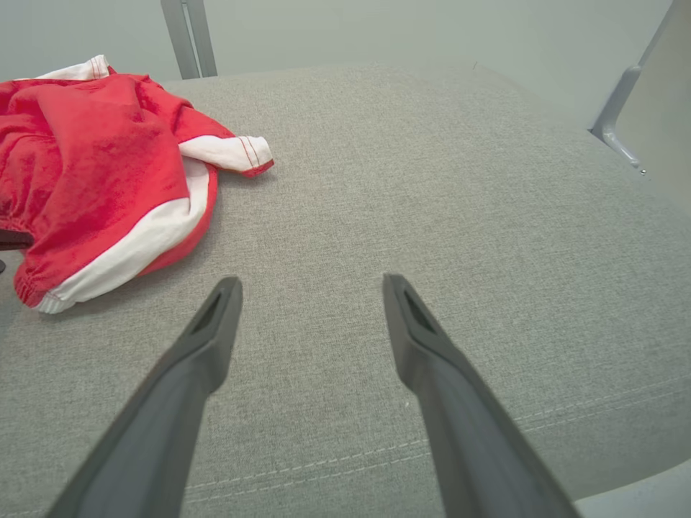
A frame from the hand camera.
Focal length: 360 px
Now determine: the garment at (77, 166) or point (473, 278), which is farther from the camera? Point (473, 278).
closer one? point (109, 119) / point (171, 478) Point (171, 478).
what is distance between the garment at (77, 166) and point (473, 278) 26.6 cm.
